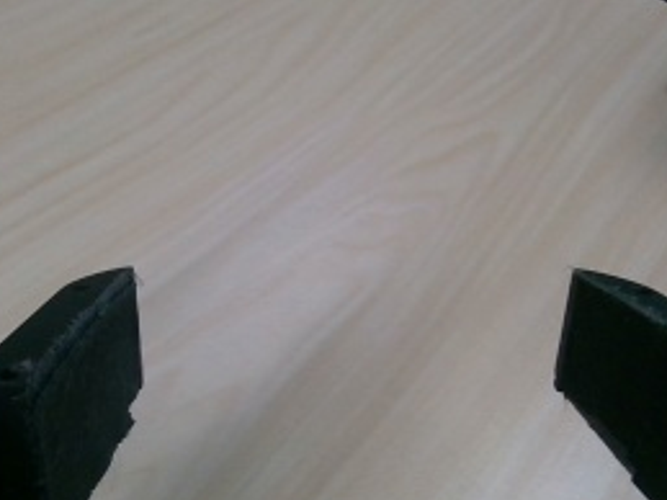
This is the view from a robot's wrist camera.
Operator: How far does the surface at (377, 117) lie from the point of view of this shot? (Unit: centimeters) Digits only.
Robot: 31.6
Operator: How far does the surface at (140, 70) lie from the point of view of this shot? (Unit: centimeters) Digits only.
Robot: 30.3
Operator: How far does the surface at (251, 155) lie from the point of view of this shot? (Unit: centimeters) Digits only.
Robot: 28.5
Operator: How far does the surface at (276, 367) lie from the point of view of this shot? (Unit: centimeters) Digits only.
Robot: 22.8
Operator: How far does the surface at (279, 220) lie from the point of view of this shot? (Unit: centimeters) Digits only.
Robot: 26.7
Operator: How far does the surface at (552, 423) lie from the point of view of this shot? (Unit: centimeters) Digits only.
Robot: 23.9
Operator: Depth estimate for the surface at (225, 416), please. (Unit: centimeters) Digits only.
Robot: 21.4
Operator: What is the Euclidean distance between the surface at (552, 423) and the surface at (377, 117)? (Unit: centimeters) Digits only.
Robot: 18.0
